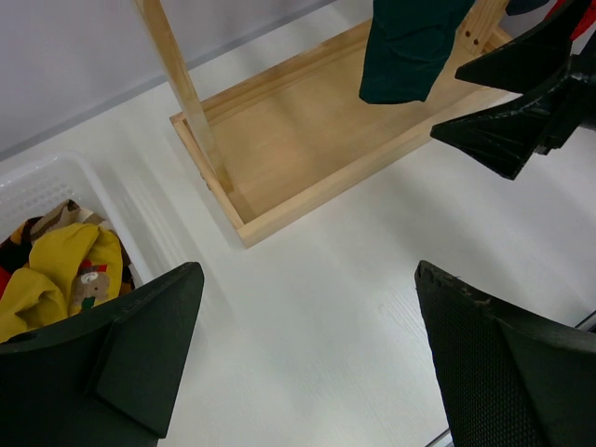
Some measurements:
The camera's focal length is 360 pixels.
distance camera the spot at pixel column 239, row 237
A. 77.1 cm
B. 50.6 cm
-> B. 50.6 cm
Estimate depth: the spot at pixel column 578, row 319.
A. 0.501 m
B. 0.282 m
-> A. 0.501 m
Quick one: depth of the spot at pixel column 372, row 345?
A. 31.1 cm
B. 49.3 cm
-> B. 49.3 cm
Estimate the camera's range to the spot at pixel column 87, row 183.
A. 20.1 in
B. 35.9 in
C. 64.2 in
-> A. 20.1 in
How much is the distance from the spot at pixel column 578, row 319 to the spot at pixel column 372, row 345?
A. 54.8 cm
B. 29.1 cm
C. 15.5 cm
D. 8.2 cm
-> B. 29.1 cm
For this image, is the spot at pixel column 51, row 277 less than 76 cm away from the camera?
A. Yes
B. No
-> A. Yes
